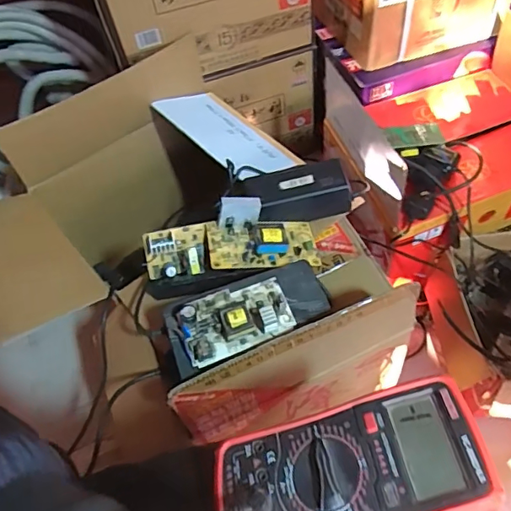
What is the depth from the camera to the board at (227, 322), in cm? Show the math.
Edges: (181, 344), (287, 298)
Physical span across the line of sight ≈ 13.3 cm
Span in pixels = √((287 − 181)² + (344 − 298)²) = 116 px
Focal length ≈ 500 px
Distance from the camera = focal length × physical span / span in pixels = 500 × 13.3 / 116 = 57.3 cm
